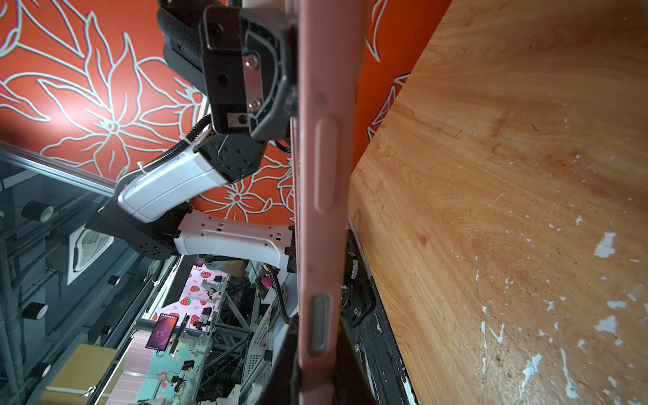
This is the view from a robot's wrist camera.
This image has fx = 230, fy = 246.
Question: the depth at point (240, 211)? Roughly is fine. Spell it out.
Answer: Seven hundred fifty-five millimetres

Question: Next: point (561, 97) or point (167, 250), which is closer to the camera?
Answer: Point (561, 97)

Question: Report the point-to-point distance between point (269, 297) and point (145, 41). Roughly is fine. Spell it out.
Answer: Eight hundred thirty-three millimetres

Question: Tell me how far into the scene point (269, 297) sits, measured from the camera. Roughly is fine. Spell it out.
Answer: Nine hundred four millimetres

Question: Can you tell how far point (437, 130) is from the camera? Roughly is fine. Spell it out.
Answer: Three hundred ninety millimetres

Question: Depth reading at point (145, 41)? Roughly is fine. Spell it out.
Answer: Five hundred twenty-six millimetres

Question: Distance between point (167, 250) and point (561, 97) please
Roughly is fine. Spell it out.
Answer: Five hundred forty-four millimetres

